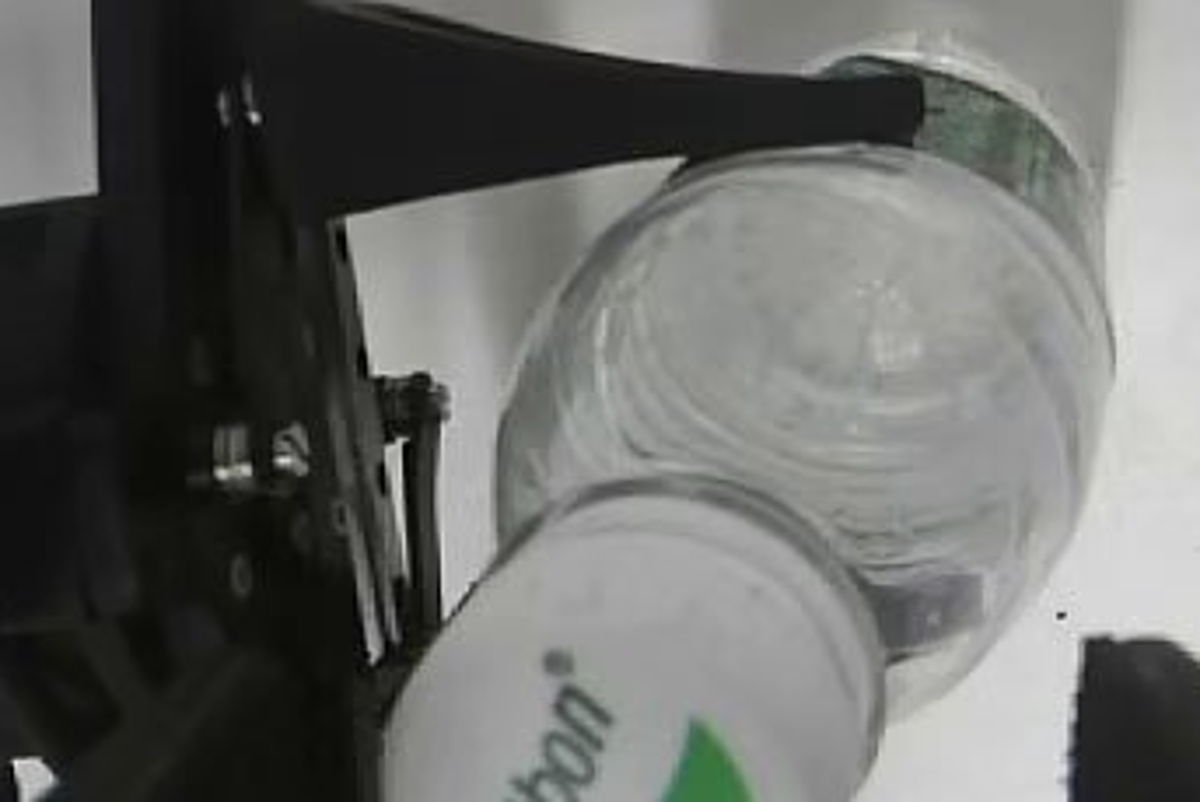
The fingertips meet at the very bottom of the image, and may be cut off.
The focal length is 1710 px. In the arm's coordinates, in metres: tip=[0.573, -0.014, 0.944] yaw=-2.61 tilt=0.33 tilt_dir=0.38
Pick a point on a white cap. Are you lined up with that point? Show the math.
White cap: at (631, 740)
Where the gripper would land: (680, 773)
Offset right in the picture: about -0.001 m
Offset up in the picture: about 0.005 m
Picture right, in the arm's axes = (cos(yaw), sin(yaw)) = (cos(-2.61), sin(-2.61)) = (-0.862, -0.507)
Picture up, in the arm's axes = (-sin(yaw), cos(yaw)) = (0.507, -0.862)
Move = offset right * picture right + offset up * picture up = -0.001 * (-0.862, -0.507) + 0.005 * (0.507, -0.862) = (0.003, -0.004) m
Target = tip + move = (0.573, -0.014) + (0.003, -0.004) = (0.576, -0.018) m
Distance to move = sqrt(0.003^2 + (-0.004)^2) = 0.005 m
Lined up (within 0.02 m)? 0.005 < 0.02, so yes
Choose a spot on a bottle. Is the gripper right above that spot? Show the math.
Bottle: at (795, 450)
Where the gripper would land: (680, 773)
Offset right in the picture: about -0.003 m
Offset up in the picture: about 0.007 m
Picture right, in the arm's axes = (cos(yaw), sin(yaw)) = (cos(-2.61), sin(-2.61)) = (-0.862, -0.507)
Picture up, in the arm's axes = (-sin(yaw), cos(yaw)) = (0.507, -0.862)
Move = offset right * picture right + offset up * picture up = -0.003 * (-0.862, -0.507) + 0.007 * (0.507, -0.862) = (0.006, -0.005) m
Target = tip + move = (0.573, -0.014) + (0.006, -0.005) = (0.579, -0.019) m
Distance to move = sqrt(0.006^2 + (-0.005)^2) = 0.008 m
Lined up (within 0.02 m)? 0.008 < 0.02, so yes
